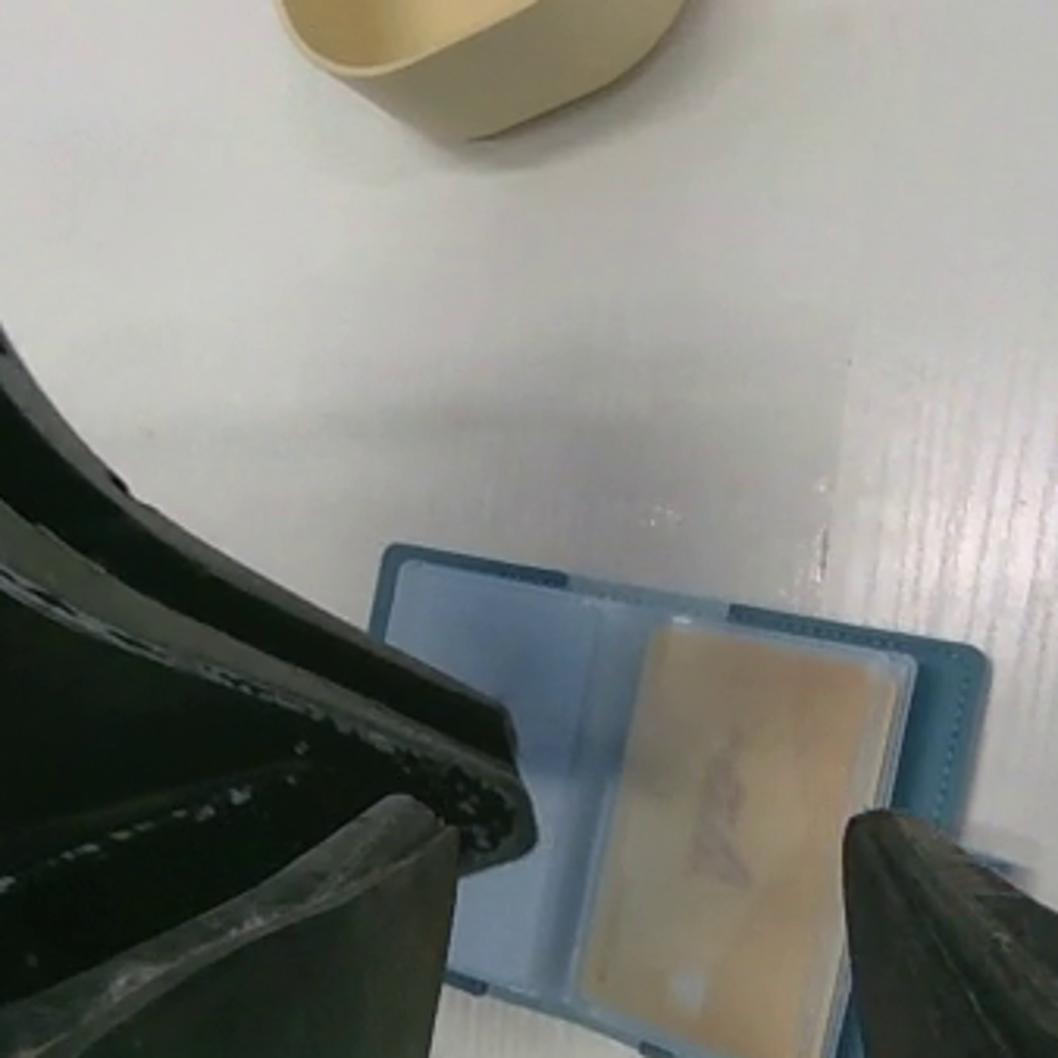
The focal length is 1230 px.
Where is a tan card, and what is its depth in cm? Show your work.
Location: (759, 737)
Endpoints: (695, 1048), (780, 647)
Size in pixels = sqrt((780 - 695)^2 + (1048 - 647)^2) = 410 px
Physical size ≈ 9.0 cm
Depth = focal length * physical size / size in pixels = 1230 * 9.0 / 410 = 27.0 cm
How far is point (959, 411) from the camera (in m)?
0.26
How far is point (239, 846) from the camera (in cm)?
18.0
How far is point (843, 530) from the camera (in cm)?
26.7
